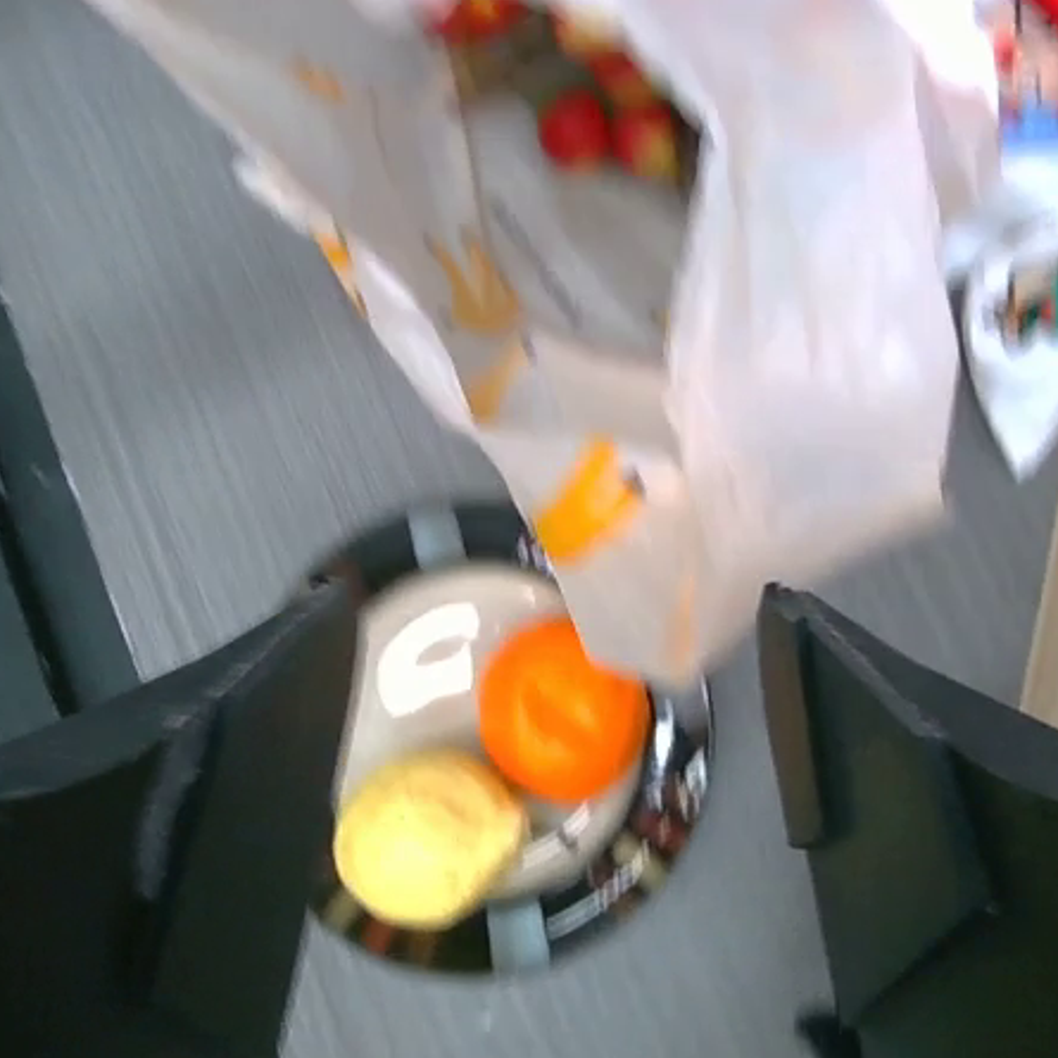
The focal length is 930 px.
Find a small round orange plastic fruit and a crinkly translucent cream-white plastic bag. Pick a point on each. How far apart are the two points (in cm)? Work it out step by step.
Small round orange plastic fruit: at (562, 719), depth ≈ 40.4 cm
Crinkly translucent cream-white plastic bag: at (704, 386), depth ≈ 22.3 cm
Gap in the image plane ≈ 12.8 cm
Depth gap = 40.4 - 22.3 = 18.1 cm
Distance = sqrt(gap in the image plane^2 + depth gap^2) = sqrt(12.8^2 + 18.1^2) = 22.2 cm
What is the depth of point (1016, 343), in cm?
46.9
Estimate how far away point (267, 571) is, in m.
0.47
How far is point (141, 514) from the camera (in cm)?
46.9
